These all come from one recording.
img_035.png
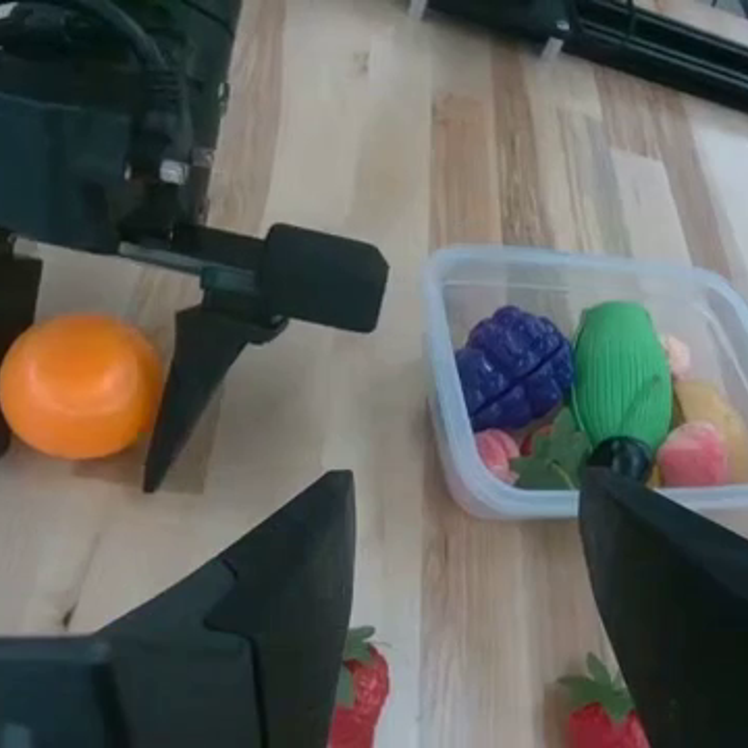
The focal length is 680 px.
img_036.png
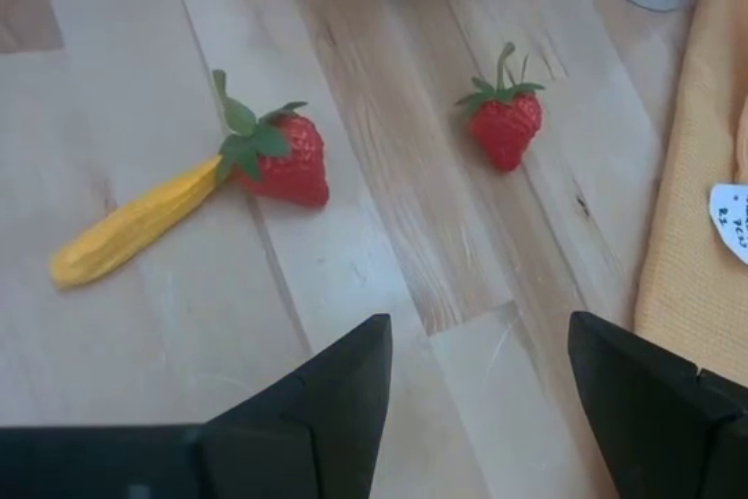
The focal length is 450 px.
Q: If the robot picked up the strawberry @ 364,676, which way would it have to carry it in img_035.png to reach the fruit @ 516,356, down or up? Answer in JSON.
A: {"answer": "up"}
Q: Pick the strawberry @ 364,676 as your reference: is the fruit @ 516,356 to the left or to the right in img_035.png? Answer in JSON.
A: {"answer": "right"}
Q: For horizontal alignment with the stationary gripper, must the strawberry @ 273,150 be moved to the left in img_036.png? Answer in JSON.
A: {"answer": false}
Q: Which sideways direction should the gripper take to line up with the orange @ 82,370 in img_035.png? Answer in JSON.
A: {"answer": "left"}
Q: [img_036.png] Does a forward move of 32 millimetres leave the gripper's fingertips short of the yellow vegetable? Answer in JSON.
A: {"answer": true}
